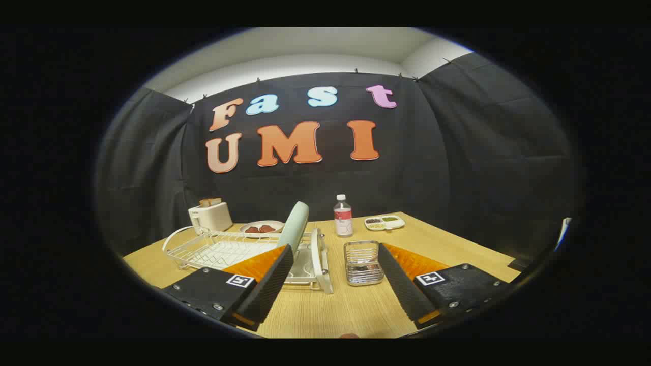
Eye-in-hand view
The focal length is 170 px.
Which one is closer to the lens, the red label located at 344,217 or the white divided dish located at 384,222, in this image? The red label
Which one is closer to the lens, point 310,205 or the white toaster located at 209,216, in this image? The white toaster located at 209,216
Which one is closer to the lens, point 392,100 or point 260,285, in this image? Point 260,285
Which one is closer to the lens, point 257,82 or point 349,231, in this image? Point 349,231
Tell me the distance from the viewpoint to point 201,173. 32.7in
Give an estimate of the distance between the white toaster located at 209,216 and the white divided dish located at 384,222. 29.3in
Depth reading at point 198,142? 32.6in
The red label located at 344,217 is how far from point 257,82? 43.2in
